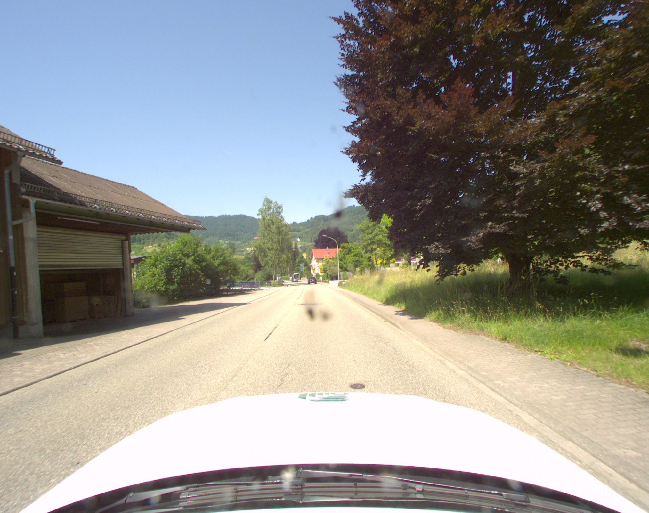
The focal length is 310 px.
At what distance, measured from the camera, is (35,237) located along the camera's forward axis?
31.6ft

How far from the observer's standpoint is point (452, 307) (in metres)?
8.51

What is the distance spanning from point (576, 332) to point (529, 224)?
7.14ft

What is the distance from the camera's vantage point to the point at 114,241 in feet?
57.4

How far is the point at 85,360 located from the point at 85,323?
12138mm

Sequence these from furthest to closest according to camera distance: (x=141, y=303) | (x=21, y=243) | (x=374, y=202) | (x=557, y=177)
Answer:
1. (x=141, y=303)
2. (x=374, y=202)
3. (x=21, y=243)
4. (x=557, y=177)

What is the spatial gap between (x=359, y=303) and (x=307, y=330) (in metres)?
8.35

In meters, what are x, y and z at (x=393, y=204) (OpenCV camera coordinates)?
(1.93, -1.42, 8.80)

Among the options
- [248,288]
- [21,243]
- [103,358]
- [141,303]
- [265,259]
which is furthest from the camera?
[265,259]

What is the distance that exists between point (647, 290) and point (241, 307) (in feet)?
53.0

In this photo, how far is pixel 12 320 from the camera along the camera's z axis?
8636 mm

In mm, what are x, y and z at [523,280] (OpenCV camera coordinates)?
(6163, 740, 9716)

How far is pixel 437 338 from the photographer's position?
22.8ft

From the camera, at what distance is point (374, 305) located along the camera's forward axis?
14394mm

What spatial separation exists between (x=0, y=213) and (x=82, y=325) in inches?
345

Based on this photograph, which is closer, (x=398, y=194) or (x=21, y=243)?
(x=398, y=194)

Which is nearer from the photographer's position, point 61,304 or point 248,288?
point 61,304

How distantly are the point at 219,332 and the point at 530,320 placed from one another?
7867mm

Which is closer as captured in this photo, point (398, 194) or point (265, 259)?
point (398, 194)

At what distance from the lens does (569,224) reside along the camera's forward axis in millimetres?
6268

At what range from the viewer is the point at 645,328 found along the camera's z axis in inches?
217

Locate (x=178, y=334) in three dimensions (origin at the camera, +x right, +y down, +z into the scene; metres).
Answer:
(-4.39, 2.32, 9.12)

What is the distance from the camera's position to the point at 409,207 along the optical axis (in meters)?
8.65
